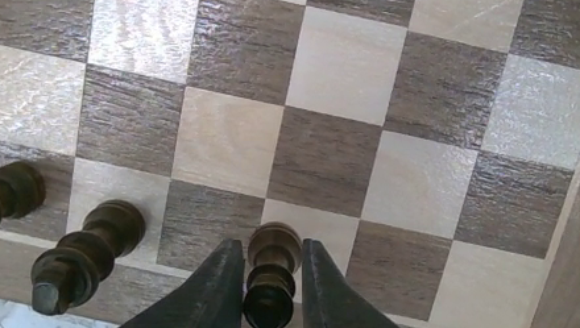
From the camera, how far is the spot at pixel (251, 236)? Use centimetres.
approx. 17.8 cm
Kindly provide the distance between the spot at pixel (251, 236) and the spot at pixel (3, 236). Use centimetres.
approx. 8.2 cm
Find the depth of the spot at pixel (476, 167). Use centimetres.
approx. 17.6 cm
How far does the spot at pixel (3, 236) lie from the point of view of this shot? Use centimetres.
approx. 18.7 cm
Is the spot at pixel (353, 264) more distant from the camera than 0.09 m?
yes
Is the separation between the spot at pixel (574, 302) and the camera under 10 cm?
no
